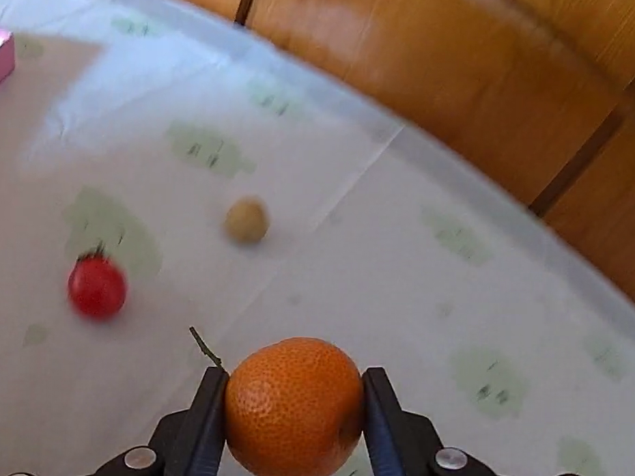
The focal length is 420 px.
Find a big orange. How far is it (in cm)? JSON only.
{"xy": [293, 401], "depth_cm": 9.6}
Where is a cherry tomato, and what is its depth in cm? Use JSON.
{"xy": [96, 287], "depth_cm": 17.0}
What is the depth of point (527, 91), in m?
0.328
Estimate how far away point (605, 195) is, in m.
0.338
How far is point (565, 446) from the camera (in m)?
0.228
